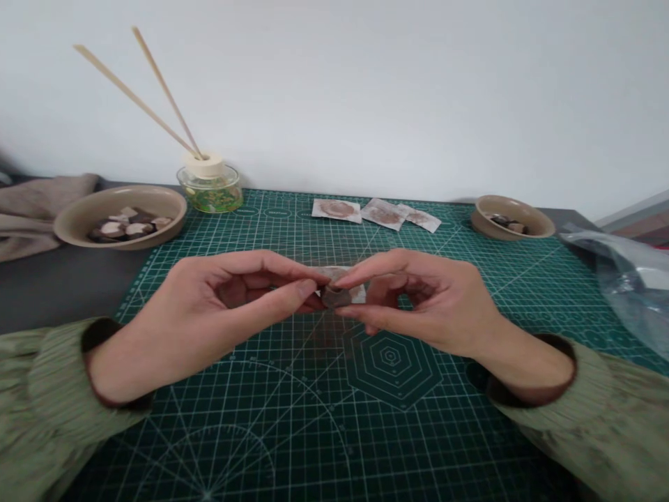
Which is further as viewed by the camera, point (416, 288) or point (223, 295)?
point (416, 288)

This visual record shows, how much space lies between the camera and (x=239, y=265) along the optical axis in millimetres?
135

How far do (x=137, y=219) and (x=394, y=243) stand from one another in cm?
31.8

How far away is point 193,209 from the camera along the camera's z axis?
273 millimetres

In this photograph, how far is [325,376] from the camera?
0.181 metres

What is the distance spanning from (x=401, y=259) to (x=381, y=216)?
0.210m

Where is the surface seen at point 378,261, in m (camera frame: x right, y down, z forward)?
(0.028, 0.009, 0.146)

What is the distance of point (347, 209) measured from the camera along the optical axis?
1.087 ft

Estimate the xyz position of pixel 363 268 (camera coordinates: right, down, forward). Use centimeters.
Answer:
(1.8, 1.6, 14.5)

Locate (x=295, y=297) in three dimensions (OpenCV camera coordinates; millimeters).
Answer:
(-24, 37, 127)

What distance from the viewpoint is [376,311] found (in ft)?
0.492

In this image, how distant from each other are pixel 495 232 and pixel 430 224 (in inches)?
3.47

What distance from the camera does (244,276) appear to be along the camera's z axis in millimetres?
168

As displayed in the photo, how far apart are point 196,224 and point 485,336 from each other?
31.8 centimetres

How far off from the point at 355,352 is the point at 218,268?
0.522ft

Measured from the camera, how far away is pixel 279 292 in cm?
12.3

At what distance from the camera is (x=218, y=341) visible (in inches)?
3.97

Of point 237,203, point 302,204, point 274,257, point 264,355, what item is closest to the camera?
point 274,257

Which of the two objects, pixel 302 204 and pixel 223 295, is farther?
pixel 302 204

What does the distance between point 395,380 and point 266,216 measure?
278 millimetres

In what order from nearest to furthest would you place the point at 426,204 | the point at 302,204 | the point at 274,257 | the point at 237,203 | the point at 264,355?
the point at 274,257
the point at 264,355
the point at 237,203
the point at 302,204
the point at 426,204

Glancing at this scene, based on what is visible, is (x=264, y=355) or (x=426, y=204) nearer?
(x=264, y=355)

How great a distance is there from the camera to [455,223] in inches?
14.56
